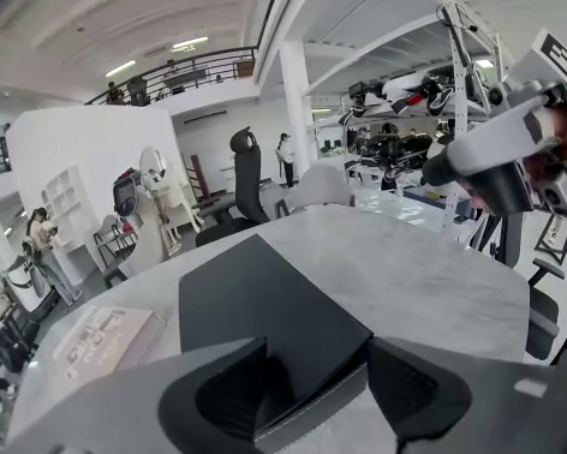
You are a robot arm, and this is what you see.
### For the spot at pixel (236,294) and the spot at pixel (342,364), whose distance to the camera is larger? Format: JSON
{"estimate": "spot at pixel (236,294)"}

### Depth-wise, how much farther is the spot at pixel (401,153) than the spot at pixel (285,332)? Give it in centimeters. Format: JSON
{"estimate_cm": 93.1}

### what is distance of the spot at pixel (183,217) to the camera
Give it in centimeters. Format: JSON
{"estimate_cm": 308.3}

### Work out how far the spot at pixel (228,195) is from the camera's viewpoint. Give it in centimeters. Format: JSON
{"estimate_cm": 520.4}

